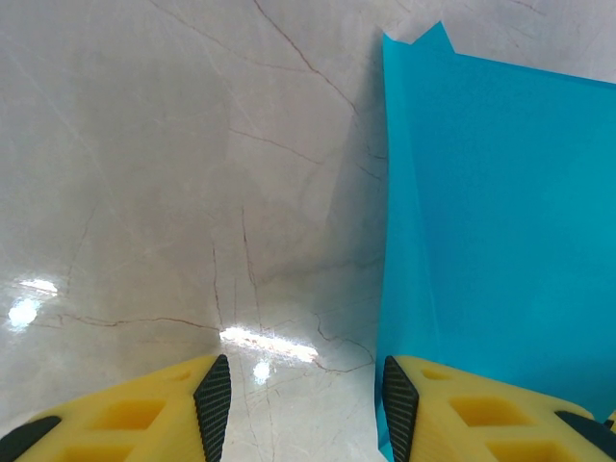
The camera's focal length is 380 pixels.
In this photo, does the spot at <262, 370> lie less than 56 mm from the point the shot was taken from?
No.
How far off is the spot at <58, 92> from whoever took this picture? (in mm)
74 mm.
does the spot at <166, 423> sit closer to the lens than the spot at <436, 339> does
Yes.
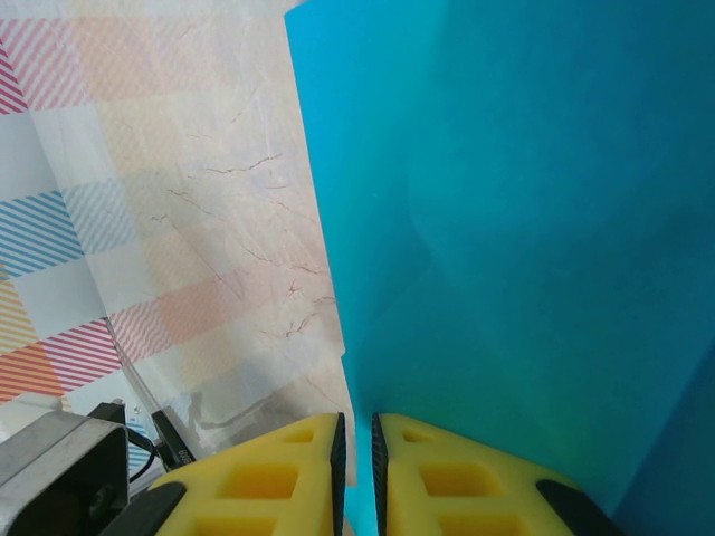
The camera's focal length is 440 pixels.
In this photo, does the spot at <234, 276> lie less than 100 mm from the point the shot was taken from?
No.
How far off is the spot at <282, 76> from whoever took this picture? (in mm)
83 mm.
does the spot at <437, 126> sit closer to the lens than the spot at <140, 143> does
Yes.
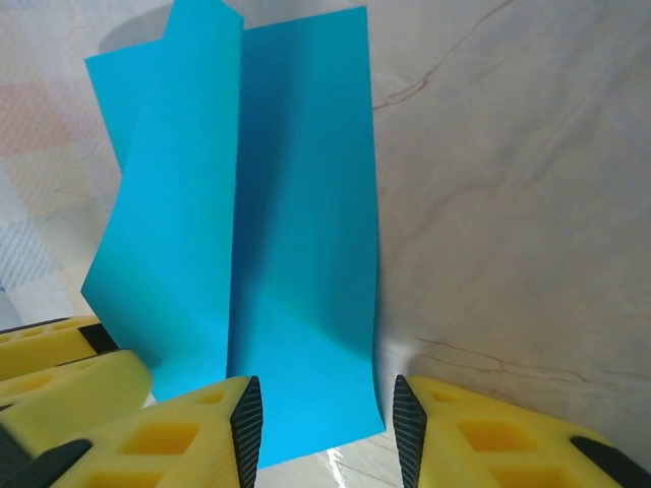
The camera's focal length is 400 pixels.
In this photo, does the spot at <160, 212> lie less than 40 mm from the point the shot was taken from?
No.
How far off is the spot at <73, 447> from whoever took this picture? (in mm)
61 mm.
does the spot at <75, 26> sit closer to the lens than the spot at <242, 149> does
No.
